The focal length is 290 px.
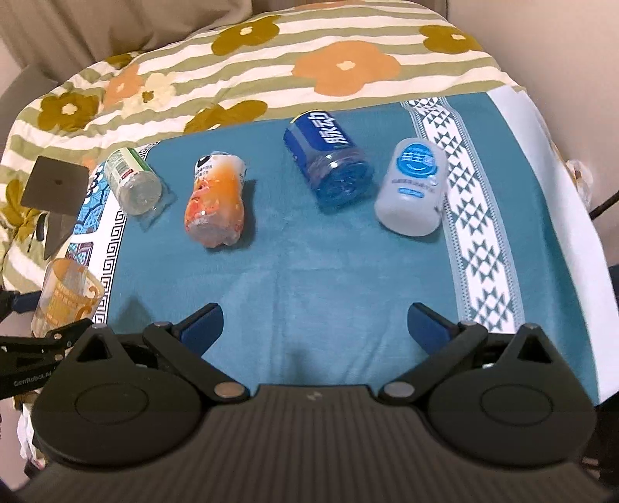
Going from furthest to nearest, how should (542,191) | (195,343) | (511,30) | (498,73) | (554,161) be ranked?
(511,30) > (498,73) > (542,191) > (554,161) > (195,343)

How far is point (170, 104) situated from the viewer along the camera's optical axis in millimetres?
767

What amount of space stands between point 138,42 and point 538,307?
180.8cm

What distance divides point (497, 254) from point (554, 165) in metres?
0.122

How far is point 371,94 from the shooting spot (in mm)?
622

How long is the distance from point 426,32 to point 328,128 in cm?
82.1

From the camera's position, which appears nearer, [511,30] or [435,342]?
[435,342]

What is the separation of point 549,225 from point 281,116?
0.588 meters

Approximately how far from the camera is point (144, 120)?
2.436 ft

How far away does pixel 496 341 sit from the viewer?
0.255 ft

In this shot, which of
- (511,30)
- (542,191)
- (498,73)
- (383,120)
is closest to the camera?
(542,191)

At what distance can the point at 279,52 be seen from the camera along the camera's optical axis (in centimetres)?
75.2

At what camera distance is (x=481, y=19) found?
721 millimetres

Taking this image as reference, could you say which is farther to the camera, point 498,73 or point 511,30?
point 511,30

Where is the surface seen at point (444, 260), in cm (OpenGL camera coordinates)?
(12.5, -2.0, -25.5)

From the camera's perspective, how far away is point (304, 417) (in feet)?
0.160

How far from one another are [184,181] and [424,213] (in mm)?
293

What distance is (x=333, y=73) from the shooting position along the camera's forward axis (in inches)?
26.60

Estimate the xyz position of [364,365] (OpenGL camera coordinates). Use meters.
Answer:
(0.044, -0.108, -0.228)

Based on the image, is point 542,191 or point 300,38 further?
point 300,38

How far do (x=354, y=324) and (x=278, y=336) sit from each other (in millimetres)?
69

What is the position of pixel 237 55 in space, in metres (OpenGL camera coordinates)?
(-0.248, 0.605, -0.789)

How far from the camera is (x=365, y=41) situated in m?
0.722
